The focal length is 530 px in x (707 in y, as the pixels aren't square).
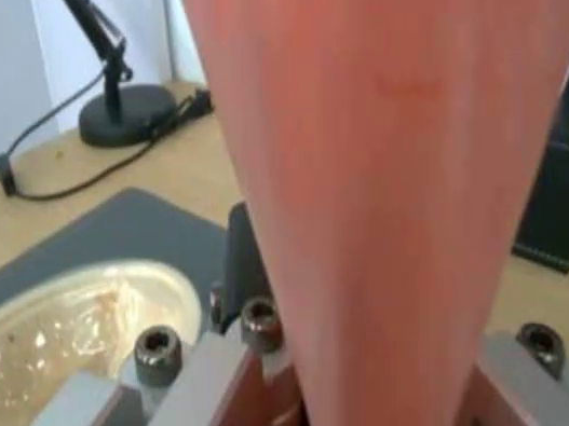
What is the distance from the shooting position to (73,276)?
1.200 feet

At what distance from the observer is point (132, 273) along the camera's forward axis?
0.367m

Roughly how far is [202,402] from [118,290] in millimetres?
307

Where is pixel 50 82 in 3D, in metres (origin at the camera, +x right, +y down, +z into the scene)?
(-0.526, -0.220, 1.146)

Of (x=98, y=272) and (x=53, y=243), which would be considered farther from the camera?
(x=53, y=243)

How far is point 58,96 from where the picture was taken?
1140mm

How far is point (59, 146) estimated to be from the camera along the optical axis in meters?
0.734

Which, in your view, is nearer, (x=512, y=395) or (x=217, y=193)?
(x=512, y=395)

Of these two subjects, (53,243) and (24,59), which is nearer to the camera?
(53,243)

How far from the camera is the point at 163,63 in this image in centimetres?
91.2

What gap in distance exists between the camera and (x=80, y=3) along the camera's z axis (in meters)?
0.733

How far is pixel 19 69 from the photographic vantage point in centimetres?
109.7

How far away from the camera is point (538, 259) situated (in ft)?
1.533

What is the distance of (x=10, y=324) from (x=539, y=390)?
341 millimetres

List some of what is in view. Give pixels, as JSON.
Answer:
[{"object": "cup", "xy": [393, 131]}]

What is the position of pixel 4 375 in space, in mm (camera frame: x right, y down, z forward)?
(-182, 79, 334)
